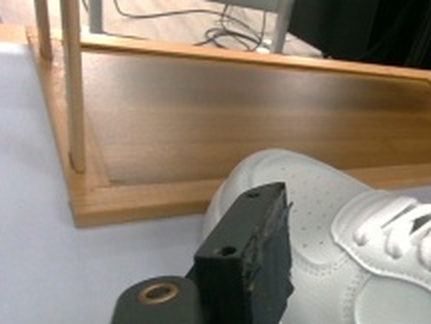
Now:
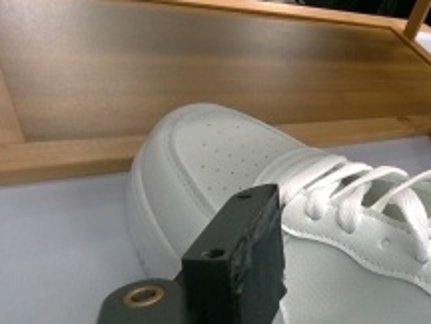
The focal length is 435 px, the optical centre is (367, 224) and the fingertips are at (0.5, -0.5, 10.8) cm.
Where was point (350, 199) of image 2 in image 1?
[428, 237]
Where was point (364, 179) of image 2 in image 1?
out of view
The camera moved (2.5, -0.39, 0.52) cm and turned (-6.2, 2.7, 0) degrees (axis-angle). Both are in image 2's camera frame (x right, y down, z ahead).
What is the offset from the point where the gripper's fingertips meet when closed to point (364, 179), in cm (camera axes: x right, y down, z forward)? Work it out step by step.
Same point in image 1: out of view, so can't triangulate
Depth by eye ≈ 18.7 cm
Right of the camera = (x - centre x) · depth / focal length = (364 - 367) · 18.7 / 435 = -0.1 cm
Down from the camera = (y - centre y) · depth / focal length = (179 - 224) · 18.7 / 435 = -1.9 cm
Offset = (right, down, depth) - fingertips = (-0.1, -1.9, 18.7) - (0.5, -0.5, 10.8) = (-0.6, -1.4, 7.9) cm
Would the fingertips close on that exact spot? no
